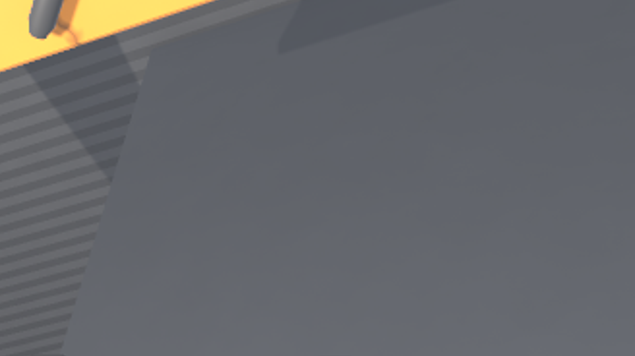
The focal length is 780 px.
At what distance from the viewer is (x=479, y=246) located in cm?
67.0

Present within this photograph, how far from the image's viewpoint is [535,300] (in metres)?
0.606

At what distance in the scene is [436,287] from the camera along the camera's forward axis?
2.120 ft

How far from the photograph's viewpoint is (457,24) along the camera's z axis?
3.284 feet

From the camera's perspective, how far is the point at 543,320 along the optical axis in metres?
0.589

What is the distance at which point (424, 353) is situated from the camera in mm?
595

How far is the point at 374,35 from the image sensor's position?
104.7 centimetres
